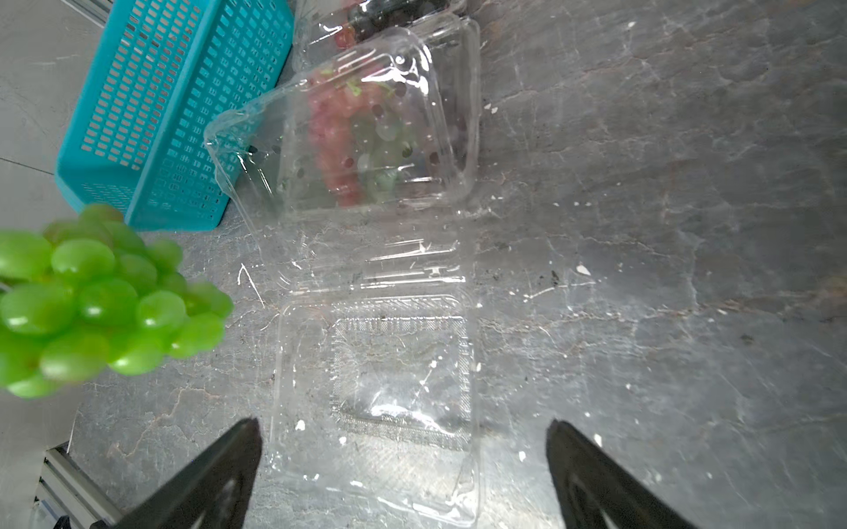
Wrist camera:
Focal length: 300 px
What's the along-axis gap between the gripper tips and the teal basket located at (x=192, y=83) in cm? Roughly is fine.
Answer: Ignoring sideways offset, the teal basket located at (x=192, y=83) is ahead of the fingertips along the gripper's axis by 28cm.
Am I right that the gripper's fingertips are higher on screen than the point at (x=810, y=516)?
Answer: Yes.
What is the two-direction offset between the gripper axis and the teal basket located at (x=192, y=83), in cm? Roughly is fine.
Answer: To line the gripper up with the teal basket located at (x=192, y=83) in its own frame, it should move 22cm to the left and 11cm up.
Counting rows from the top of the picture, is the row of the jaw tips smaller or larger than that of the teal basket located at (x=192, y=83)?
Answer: The row number is larger for the jaw tips.
